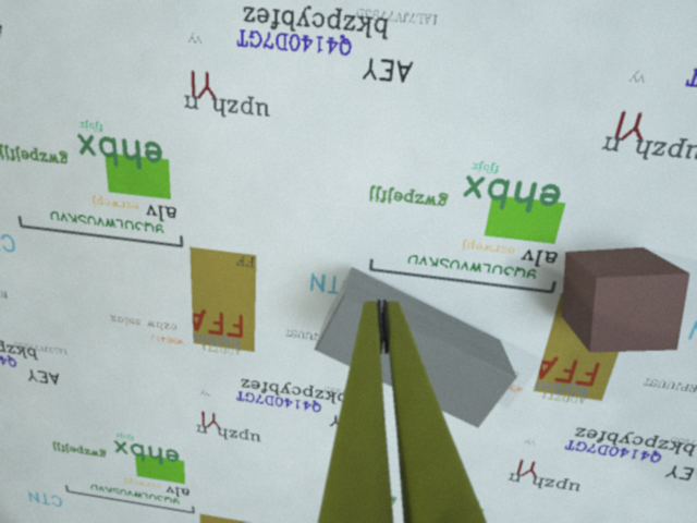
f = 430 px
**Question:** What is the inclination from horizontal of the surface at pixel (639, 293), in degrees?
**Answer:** 0

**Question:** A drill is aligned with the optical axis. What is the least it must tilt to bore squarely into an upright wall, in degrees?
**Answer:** 70

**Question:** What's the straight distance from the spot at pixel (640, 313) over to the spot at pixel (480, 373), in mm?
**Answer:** 82

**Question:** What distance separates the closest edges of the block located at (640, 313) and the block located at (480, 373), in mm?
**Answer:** 38

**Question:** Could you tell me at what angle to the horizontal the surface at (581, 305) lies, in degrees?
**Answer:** 90

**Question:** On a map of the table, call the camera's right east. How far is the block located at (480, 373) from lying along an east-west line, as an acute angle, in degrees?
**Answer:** 26

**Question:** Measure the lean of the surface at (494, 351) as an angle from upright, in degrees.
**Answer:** 0

